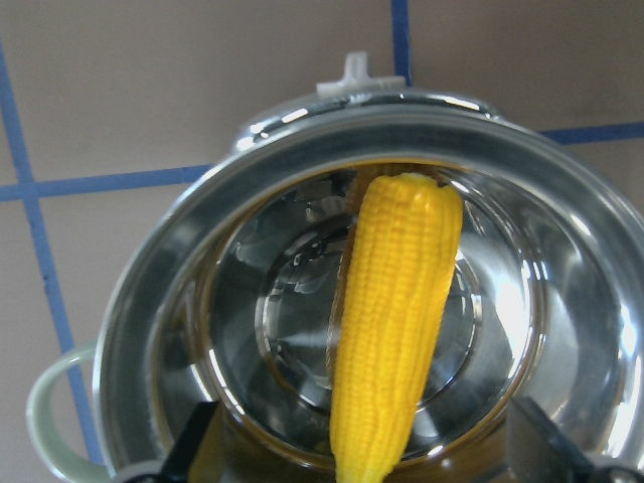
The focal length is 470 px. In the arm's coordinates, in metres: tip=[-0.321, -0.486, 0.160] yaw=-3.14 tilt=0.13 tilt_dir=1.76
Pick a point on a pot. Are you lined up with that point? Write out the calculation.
Pot: pixel (219, 309)
Going straight down, the gripper lands at: (346, 326)
Offset right in the image ≈ -0.067 m
Offset up in the image ≈ 0.000 m
Image right, in the arm's axes = (cos(yaw), sin(yaw)) = (cos(-3.14), sin(-3.14)) = (-1.000, -0.002)
Image up, in the arm's axes = (-sin(yaw), cos(yaw)) = (0.002, -1.000)
Move = offset right * image right + offset up * image up = -0.067 * (-1.000, -0.002) + 0.000 * (0.002, -1.000) = (0.067, 0.000) m
Target = tip + move = (-0.321, -0.486) + (0.067, 0.000) = (-0.254, -0.486) m
Length of the move = sqrt(0.067^2 + 0.000^2) = 0.067 m
Lined up (within 0.02 m)? 0.067 >= 0.02, so no
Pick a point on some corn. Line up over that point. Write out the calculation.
Corn: pixel (408, 230)
Going straight down, the gripper lands at: (346, 326)
Offset right in the image ≈ 0.027 m
Offset up in the image ≈ 0.050 m
Image right, in the arm's axes = (cos(yaw), sin(yaw)) = (cos(-3.14), sin(-3.14)) = (-1.000, -0.002)
Image up, in the arm's axes = (-sin(yaw), cos(yaw)) = (0.002, -1.000)
Move = offset right * image right + offset up * image up = 0.027 * (-1.000, -0.002) + 0.050 * (0.002, -1.000) = (-0.027, -0.050) m
Target = tip + move = (-0.321, -0.486) + (-0.027, -0.050) = (-0.348, -0.536) m
Length of the move = sqrt((-0.027)^2 + (-0.050)^2) = 0.057 m
Lined up before the move (within 0.02 m)? 0.057 >= 0.02, so no
